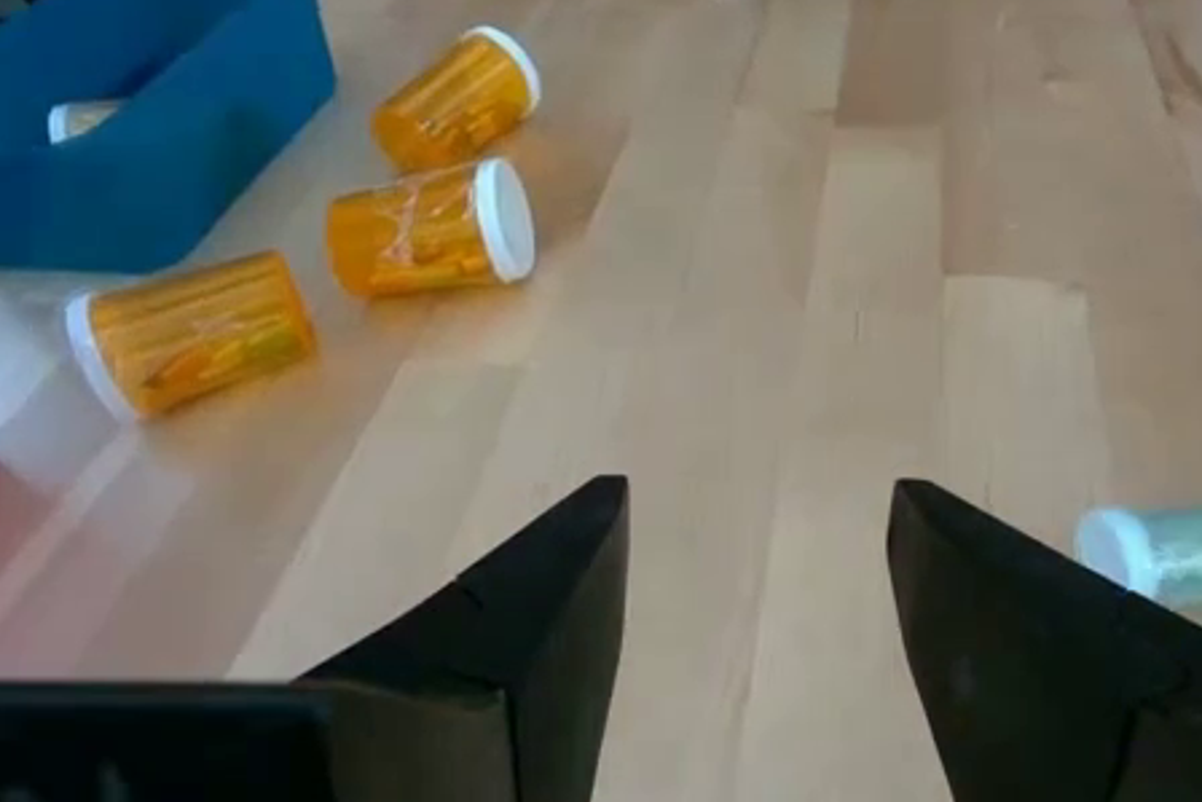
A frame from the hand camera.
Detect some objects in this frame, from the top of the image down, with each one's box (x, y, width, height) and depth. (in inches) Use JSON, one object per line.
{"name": "orange pill bottle", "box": [370, 27, 172, 147], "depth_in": 15.9}
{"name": "white bottle cap", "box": [472, 158, 65, 124], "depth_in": 12.7}
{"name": "orange pill bottle", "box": [325, 158, 212, 140], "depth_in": 12.5}
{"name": "orange pill bottle", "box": [67, 252, 250, 166], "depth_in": 11.6}
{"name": "white bottle cap", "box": [64, 292, 76, 129], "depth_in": 11.4}

